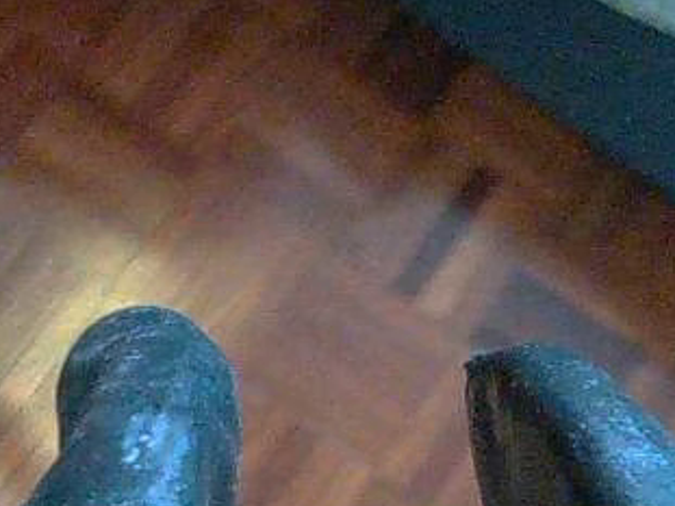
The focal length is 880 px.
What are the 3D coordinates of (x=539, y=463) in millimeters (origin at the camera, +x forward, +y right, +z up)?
(76, 18, -19)

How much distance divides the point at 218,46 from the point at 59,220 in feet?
0.621

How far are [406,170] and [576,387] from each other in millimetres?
639

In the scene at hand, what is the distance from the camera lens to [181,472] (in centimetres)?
6.5

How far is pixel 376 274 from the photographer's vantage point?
0.702m

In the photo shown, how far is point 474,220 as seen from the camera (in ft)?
2.340

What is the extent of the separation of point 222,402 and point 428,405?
0.620 metres

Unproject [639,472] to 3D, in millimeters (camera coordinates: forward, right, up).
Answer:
(66, 23, -17)

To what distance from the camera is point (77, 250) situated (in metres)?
0.679

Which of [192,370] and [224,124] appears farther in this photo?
[224,124]

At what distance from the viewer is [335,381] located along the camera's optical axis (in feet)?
2.253

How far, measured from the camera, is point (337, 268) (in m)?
0.699

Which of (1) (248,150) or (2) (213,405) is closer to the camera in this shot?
(2) (213,405)

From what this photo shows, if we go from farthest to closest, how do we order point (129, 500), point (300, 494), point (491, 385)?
1. point (300, 494)
2. point (491, 385)
3. point (129, 500)

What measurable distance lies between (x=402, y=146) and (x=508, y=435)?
636mm

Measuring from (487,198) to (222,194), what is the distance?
0.215m

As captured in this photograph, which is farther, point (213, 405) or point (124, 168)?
point (124, 168)

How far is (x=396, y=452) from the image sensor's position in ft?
2.232

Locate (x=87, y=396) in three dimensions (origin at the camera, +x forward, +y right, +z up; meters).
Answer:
(0.074, -0.022, -0.013)

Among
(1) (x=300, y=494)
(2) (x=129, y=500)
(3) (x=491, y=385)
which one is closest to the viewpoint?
(2) (x=129, y=500)

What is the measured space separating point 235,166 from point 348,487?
0.271 metres

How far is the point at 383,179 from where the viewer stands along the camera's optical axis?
710mm

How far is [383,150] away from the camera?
2.339 feet
